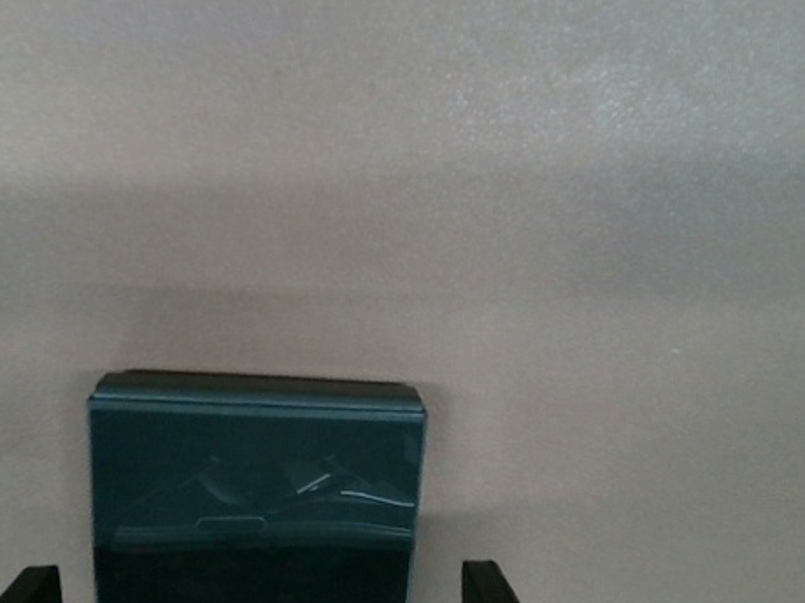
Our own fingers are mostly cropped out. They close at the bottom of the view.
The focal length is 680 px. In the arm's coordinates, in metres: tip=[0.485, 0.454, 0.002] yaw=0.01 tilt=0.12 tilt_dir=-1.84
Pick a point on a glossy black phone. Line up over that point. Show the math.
Glossy black phone: pixel (255, 502)
Going straight down, the gripper lands at: (262, 575)
Error right in the image ≈ 0.001 m
Error up in the image ≈ 0.029 m
Image right, in the arm's axes = (cos(yaw), sin(yaw)) = (cos(0.01), sin(0.01)) = (1.000, 0.010)
Image up, in the arm's axes = (-sin(yaw), cos(yaw)) = (-0.010, 1.000)
Move = error right * image right + error up * image up = 0.001 * (1.000, 0.010) + 0.029 * (-0.010, 1.000) = (0.001, 0.029) m
New position = tip + move = (0.485, 0.454) + (0.001, 0.029) = (0.486, 0.483) m
Distance to move = sqrt(0.001^2 + 0.029^2) = 0.029 m
Lined up before moving (within 0.02 m)? 0.029 >= 0.02, so no
